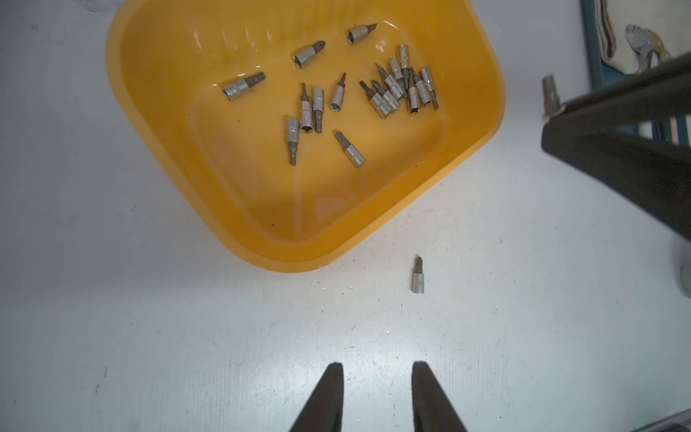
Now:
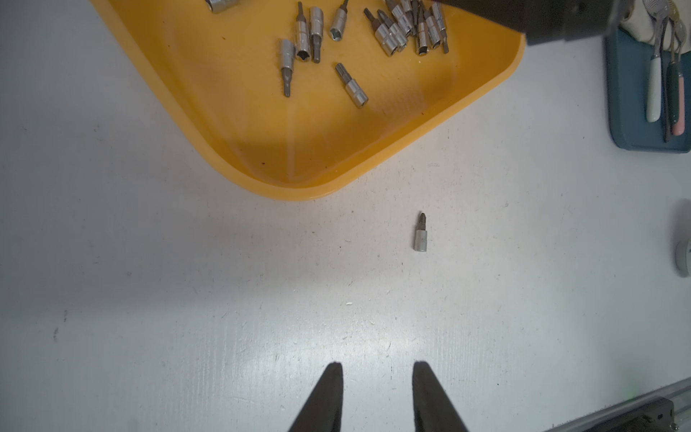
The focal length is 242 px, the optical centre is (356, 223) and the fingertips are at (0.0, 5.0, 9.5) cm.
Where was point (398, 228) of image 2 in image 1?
[396, 272]
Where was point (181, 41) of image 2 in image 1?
[203, 128]
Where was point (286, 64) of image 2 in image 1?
[292, 139]
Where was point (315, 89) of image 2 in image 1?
[318, 156]
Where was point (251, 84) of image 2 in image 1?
[261, 158]
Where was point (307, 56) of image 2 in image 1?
[310, 129]
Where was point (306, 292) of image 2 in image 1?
[312, 337]
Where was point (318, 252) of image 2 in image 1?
[323, 300]
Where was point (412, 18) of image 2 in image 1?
[403, 84]
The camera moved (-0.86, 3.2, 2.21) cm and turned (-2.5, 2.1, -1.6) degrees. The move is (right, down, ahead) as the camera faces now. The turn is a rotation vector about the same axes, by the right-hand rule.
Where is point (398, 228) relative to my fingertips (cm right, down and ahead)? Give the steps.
Same point in image 1: (396, 272)
Lens distortion: small, but non-square pixels can throw off triangulation
Depth ≈ 22.3 cm
Right of the camera = (x - centre x) * depth / focal length = (398 - 356) * 22.3 / 242 = 3.9 cm
Down from the camera = (y - centre y) * depth / focal length = (228 - 223) * 22.3 / 242 = 0.5 cm
Offset = (right, down, depth) - fingertips = (3.9, 0.5, 22.3) - (0.0, 5.0, 9.5) = (3.9, -4.5, 12.8) cm
Between the fingers? no
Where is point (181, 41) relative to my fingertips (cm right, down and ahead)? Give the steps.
Same point in image 1: (203, 128)
Lens distortion: small
Without the rotation = (203, 128) rotated by (2.5, -2.1, 1.6) degrees = (190, 108)
Parallax in y = 108 - 41 = 67 px
Pixels from centre = 108 - 223 = -115 px
Depth = (focal length * move down - pixels from centre * move ahead) / parallax = (242 * 3.2 - (-115) * 2.21) / 67 = (774.4 - (-254.15)) / 67 = 1028.55 / 67 = 15.4 cm
Right of the camera ≈ -11.2 cm
Down from the camera ≈ -10.9 cm
Offset = (right, down, depth) - fingertips = (-11.2, -10.9, 15.4) - (0.0, 5.0, 9.5) = (-11.2, -15.9, 5.9) cm
Between the fingers? no
